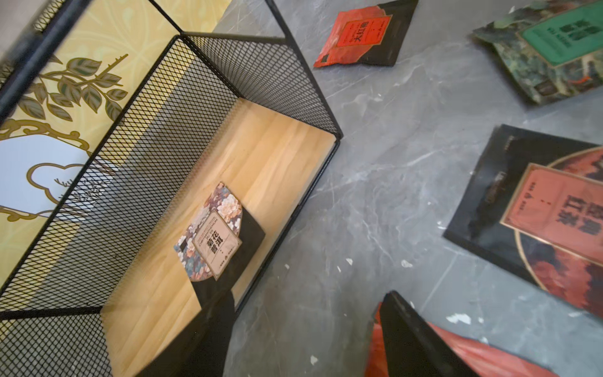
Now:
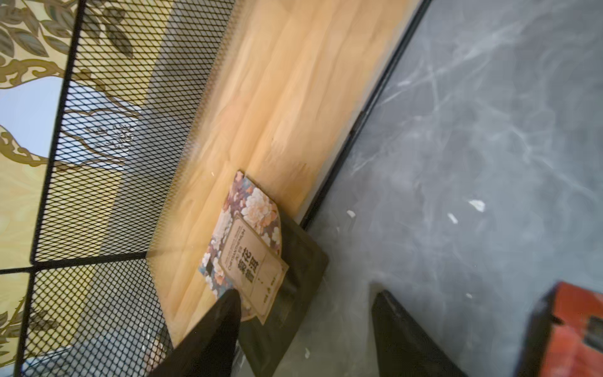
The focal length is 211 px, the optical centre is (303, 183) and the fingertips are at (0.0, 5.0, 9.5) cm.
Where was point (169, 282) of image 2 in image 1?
[126, 336]
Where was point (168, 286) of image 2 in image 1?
[123, 340]
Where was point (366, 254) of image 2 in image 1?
[294, 294]
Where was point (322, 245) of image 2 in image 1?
[267, 289]
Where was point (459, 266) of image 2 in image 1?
[341, 297]
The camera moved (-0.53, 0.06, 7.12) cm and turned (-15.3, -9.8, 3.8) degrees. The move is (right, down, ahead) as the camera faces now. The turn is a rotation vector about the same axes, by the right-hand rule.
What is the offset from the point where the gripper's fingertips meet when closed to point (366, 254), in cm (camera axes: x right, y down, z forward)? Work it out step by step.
In image 1: (294, 294)
Lens distortion: small
Corrected for the turn = (294, 294) rotated by (15.3, 9.8, -3.8) degrees = (335, 229)
Parallax in x = 335 - 366 = -31 px
Pixels from centre = 335 - 303 = 32 px
Depth = (focal length · move right - pixels from centre · move ahead) / parallax = (211 · (-0.53) - 32 · 7.12) / (-31) = (-111.83 - 227.84) / (-31) = -339.67 / (-31) = 11.0 cm
Right of the camera ≈ 3.3 cm
Down from the camera ≈ 3.5 cm
Offset = (right, down, depth) - fingertips = (3.3, 3.5, 11.0) - (0.0, 5.0, 9.5) = (3.3, -1.5, 1.5) cm
If I closed now, would that point be between the fingertips? no
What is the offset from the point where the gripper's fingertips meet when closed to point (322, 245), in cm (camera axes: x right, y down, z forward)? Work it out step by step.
In image 1: (267, 289)
Lens distortion: small, but non-square pixels can throw off triangulation
Depth ≈ 11.9 cm
Right of the camera ≈ 1.1 cm
Down from the camera ≈ 3.3 cm
Offset = (right, down, depth) - fingertips = (1.1, 3.3, 11.9) - (0.0, 5.0, 9.5) = (1.1, -1.7, 2.4) cm
If I closed now, would that point be between the fingertips? no
